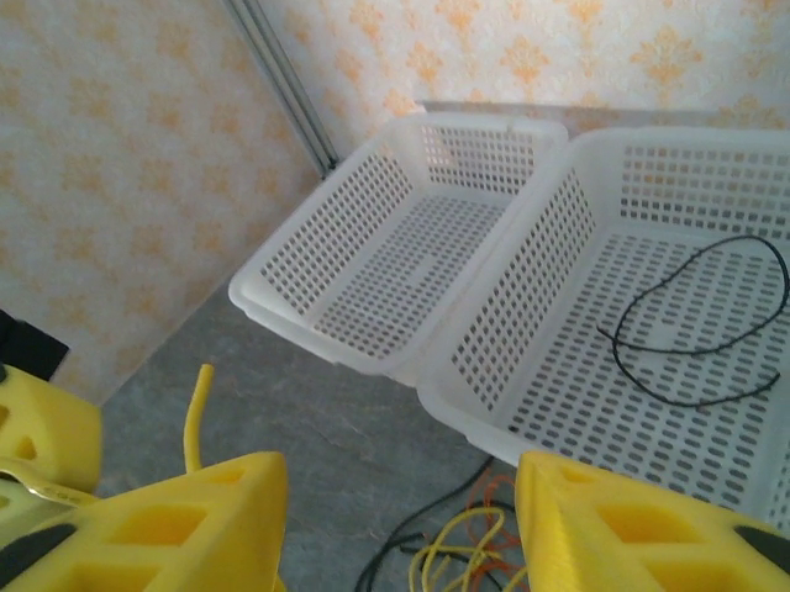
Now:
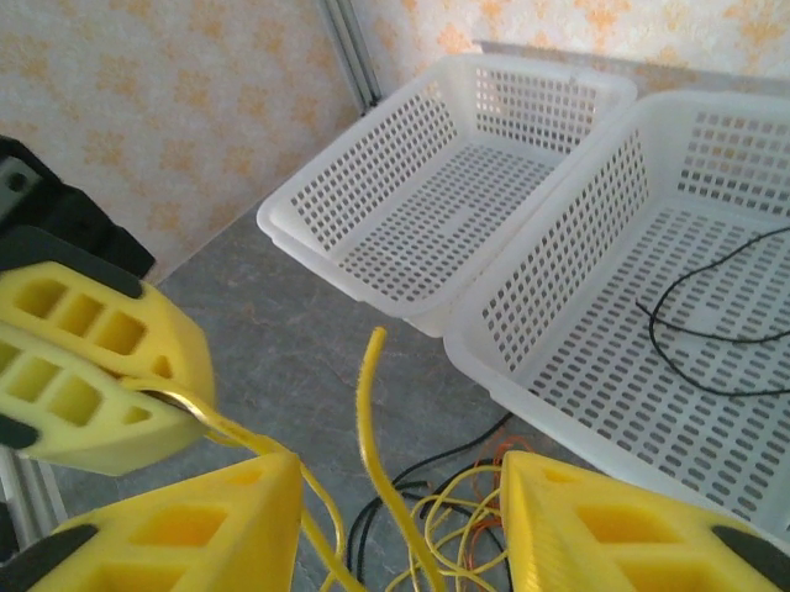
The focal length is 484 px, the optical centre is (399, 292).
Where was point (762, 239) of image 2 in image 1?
[703, 254]
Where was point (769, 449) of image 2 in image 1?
[739, 454]
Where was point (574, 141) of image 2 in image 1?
[520, 182]
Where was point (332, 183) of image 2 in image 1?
[298, 249]
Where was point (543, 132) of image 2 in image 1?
[491, 177]
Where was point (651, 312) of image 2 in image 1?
[612, 336]
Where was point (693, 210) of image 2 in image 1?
[637, 234]
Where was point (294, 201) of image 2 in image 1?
[263, 272]
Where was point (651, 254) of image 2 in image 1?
[605, 280]
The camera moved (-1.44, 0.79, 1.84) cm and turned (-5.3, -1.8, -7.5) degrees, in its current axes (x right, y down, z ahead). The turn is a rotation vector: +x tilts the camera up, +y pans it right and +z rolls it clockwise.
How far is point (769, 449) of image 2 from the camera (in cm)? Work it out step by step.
In image 1: (739, 454)
Lens distortion: small
With the camera's turn undone = (739, 454) rotated by (5.3, 1.8, 7.5) degrees = (730, 452)
Disparity in x = 730 - 769 = -39 px
Pixels from centre = 730 - 399 = 331 px
Depth = (focal length * move right - pixels from centre * move ahead) / disparity = (484 * (-1.44) - 331 * 1.84) / (-39) = (-696.96 - 609.04) / (-39) = -1306 / (-39) = 33.5 cm
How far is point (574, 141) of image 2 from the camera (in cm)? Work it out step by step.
In image 1: (520, 182)
Lens distortion: small
With the camera's turn undone = (520, 182) rotated by (5.3, 1.8, 7.5) degrees = (556, 151)
Disparity in x = 556 - 574 = -18 px
Pixels from centre = 556 - 399 = 157 px
Depth = (focal length * move right - pixels from centre * move ahead) / disparity = (484 * (-1.44) - 157 * 1.84) / (-18) = (-696.96 - 288.88) / (-18) = -985.84 / (-18) = 54.8 cm
